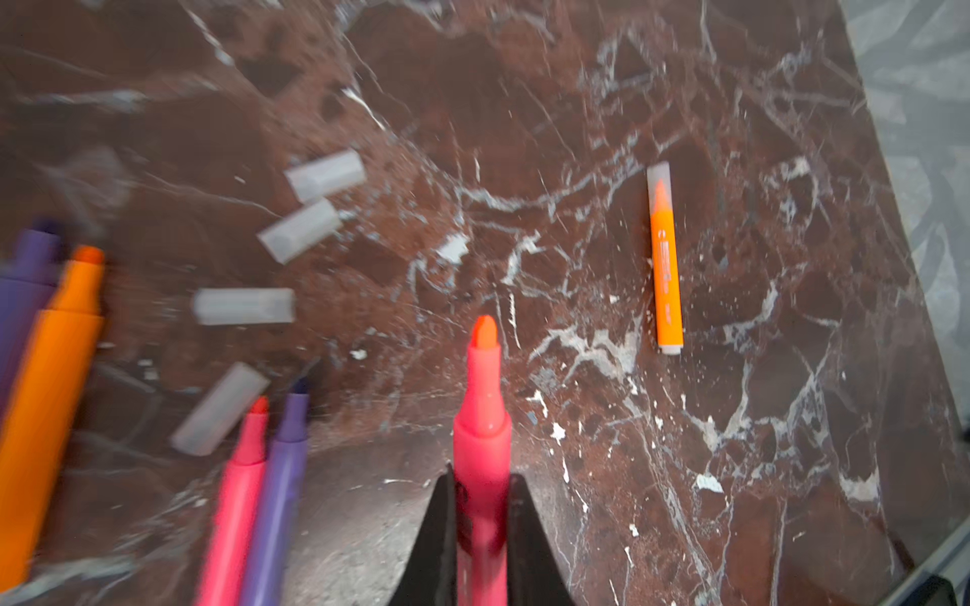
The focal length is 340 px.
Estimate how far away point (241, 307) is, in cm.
15.5
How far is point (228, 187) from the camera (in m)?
0.17
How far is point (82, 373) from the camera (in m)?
0.14
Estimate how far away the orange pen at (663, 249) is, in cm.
24.3
